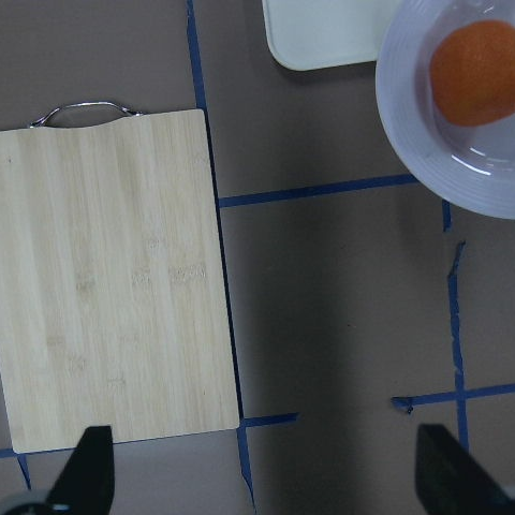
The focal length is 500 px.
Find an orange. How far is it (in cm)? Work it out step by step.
Position in the image: (482, 64)
Edges: (471, 24), (491, 121)
Size in the image = √((491 − 471)² + (121 − 24)²) = 99 px
Actual size ≈ 8.0 cm
Depth = focal length × actual size / size in the image = 500 × 8.0 / 99 = 40.4 cm
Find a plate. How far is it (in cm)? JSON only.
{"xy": [499, 168], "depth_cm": 45.1}
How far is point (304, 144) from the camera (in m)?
0.508
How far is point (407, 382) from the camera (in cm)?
53.4
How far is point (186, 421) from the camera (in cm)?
52.4
